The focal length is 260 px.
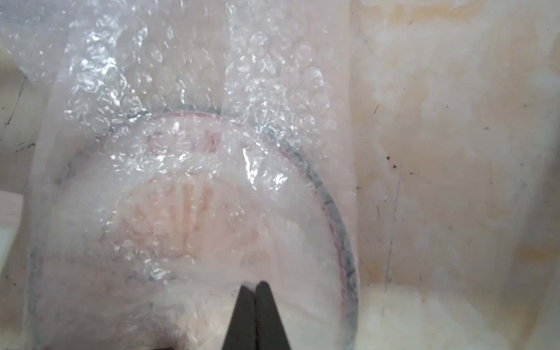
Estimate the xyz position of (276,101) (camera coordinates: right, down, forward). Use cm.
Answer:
(-0.3, -3.8, 14.2)

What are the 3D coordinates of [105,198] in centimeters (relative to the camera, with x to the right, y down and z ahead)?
(-9.7, 1.2, 13.4)

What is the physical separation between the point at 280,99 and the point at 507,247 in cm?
14.0

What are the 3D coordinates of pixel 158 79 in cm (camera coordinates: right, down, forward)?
(-6.6, -4.8, 13.0)

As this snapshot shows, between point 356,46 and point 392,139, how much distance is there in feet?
0.18

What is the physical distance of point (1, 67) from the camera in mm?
155

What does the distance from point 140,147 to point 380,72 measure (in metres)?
0.14

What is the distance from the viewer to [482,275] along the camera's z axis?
156mm

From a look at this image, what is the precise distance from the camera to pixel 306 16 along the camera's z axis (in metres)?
0.15

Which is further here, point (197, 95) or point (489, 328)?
point (489, 328)

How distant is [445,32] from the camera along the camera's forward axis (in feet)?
0.54

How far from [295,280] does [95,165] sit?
124 mm

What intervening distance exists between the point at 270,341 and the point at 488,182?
5.87 inches

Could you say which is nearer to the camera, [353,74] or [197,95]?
[197,95]

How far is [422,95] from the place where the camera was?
0.526ft

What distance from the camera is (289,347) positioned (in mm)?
70

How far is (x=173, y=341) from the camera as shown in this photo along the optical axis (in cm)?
14.4

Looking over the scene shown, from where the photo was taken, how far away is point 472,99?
161 millimetres

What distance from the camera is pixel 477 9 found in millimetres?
164

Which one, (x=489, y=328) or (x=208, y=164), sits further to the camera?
(x=489, y=328)
